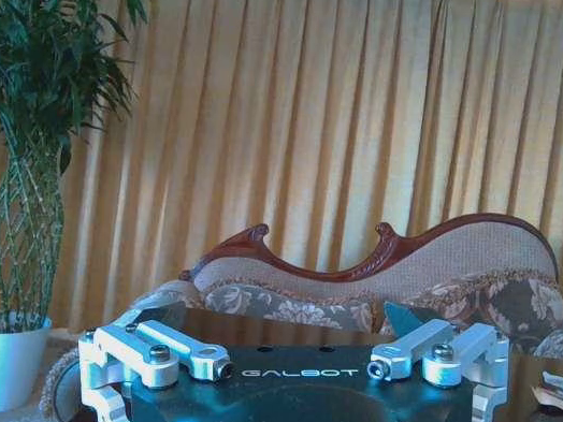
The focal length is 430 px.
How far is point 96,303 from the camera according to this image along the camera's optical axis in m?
2.465

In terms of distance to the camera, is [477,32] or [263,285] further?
[477,32]

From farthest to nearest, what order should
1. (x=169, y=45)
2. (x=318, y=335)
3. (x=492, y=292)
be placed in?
(x=169, y=45)
(x=492, y=292)
(x=318, y=335)

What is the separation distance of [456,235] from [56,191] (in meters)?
1.812

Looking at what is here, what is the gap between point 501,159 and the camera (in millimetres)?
2523

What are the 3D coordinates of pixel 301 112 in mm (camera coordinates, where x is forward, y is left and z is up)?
(2458, -113, 573)

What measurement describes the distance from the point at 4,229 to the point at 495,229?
2194mm

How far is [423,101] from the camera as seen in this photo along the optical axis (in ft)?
8.035

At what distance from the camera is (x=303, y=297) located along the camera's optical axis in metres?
1.765

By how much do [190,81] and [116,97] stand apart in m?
0.496

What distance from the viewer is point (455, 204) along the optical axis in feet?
8.311

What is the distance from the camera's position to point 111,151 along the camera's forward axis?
2441 mm

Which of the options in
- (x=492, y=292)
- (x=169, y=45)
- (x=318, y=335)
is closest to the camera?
(x=318, y=335)

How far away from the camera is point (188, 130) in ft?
8.038

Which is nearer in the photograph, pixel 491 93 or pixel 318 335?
pixel 318 335

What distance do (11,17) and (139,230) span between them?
1242mm

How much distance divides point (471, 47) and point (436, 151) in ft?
2.093

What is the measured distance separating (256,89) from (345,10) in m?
0.687

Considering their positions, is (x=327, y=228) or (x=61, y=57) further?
(x=327, y=228)

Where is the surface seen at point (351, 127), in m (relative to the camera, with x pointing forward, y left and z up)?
(2.465, -0.404, 0.485)

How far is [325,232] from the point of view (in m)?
2.478

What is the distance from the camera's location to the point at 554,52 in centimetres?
250.6

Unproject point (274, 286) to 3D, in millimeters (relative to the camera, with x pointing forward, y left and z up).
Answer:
(1765, 31, -313)
